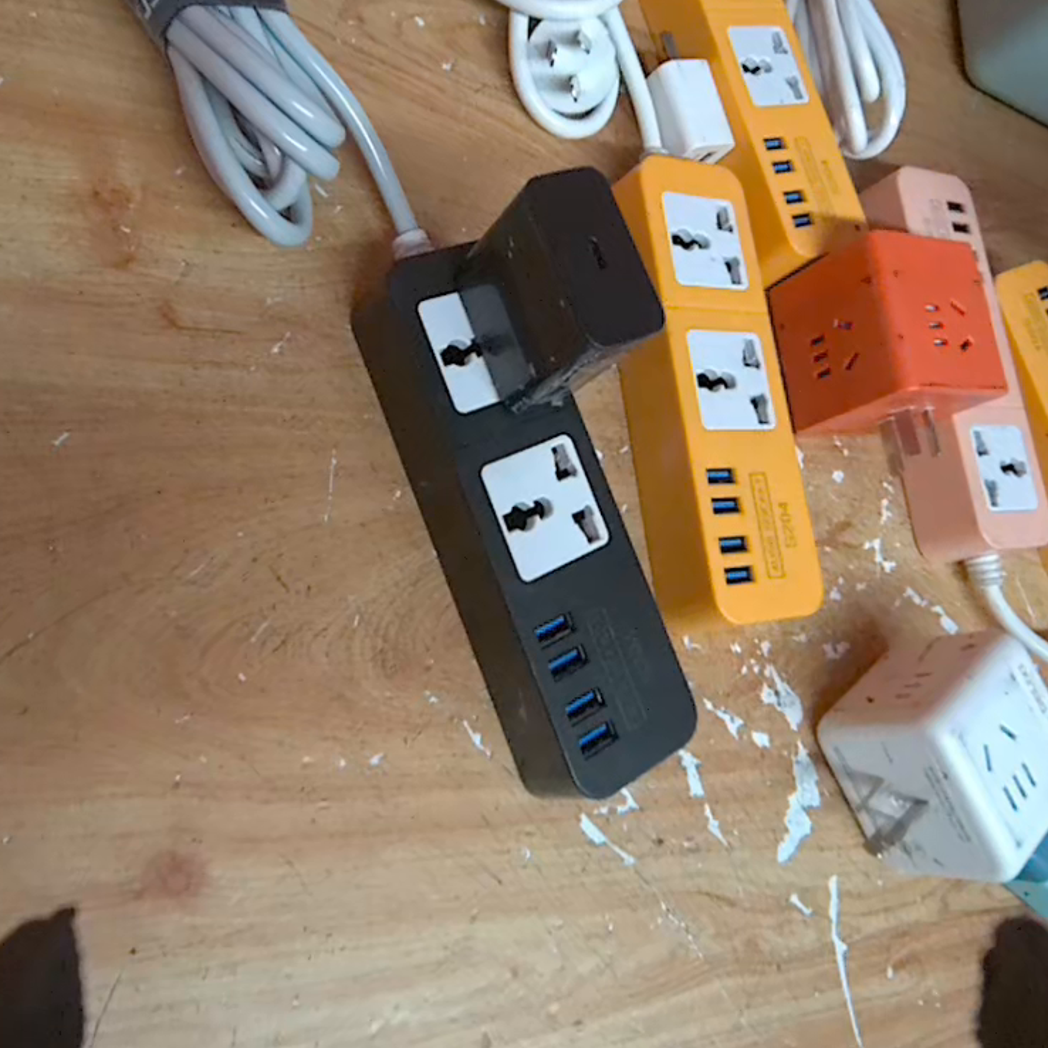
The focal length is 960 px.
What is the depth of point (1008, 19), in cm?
47.8
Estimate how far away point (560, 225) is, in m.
0.255
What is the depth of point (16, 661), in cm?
23.6
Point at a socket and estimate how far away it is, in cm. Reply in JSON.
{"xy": [716, 452], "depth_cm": 32.2}
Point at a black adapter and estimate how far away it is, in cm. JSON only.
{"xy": [536, 551], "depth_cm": 27.9}
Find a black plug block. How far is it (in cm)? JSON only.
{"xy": [564, 303], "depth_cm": 25.0}
